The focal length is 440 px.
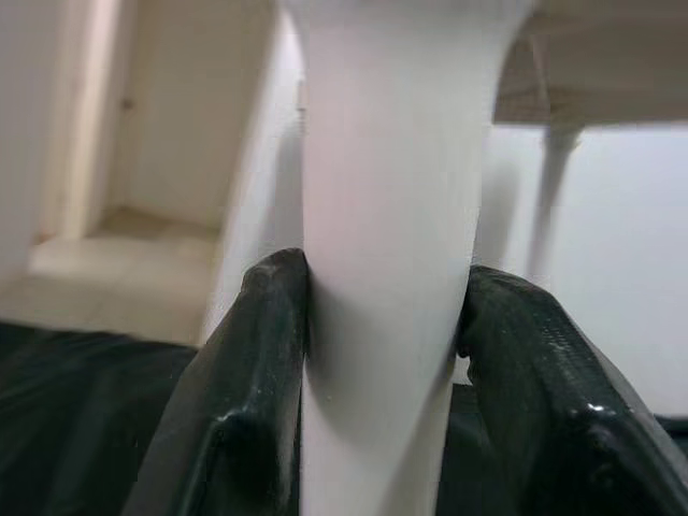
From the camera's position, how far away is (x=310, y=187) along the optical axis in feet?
0.276

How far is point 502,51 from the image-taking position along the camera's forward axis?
0.243 ft

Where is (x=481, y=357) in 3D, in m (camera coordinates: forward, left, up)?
(0.079, -0.024, -0.018)

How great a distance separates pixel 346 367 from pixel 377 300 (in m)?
0.017

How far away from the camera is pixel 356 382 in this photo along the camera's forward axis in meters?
0.087

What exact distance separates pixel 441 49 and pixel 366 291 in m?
0.042

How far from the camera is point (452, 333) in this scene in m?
0.086

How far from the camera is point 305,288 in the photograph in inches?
3.37

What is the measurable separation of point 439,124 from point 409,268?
0.025 m

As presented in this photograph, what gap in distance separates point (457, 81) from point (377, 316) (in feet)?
0.139

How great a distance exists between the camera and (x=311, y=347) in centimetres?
9.1

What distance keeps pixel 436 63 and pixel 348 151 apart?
0.064ft

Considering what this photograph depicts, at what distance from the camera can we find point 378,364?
0.085 metres

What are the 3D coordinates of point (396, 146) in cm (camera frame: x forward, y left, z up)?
(7.2, -0.8, 1.8)

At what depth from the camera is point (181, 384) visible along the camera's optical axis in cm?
6.2

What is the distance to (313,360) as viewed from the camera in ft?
0.300

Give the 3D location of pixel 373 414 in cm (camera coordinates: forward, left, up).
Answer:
(9.0, -0.5, -3.3)
